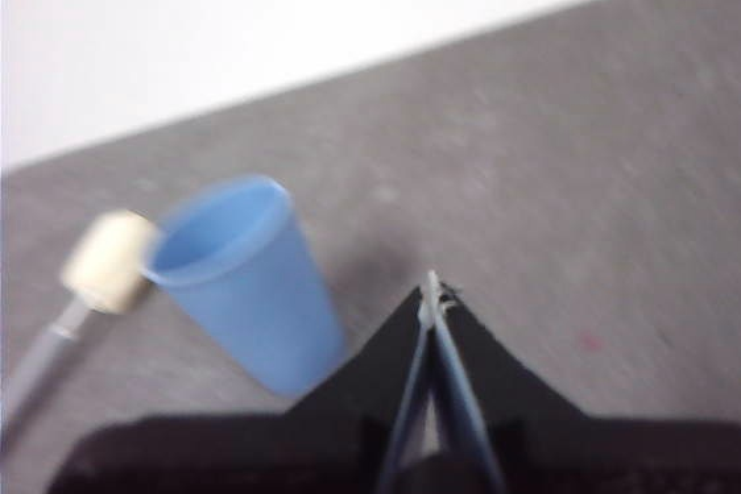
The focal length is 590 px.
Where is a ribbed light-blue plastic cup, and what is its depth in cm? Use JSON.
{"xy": [230, 257], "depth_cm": 29.0}
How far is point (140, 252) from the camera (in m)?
0.502
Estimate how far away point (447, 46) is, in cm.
75.1
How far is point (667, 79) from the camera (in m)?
0.498
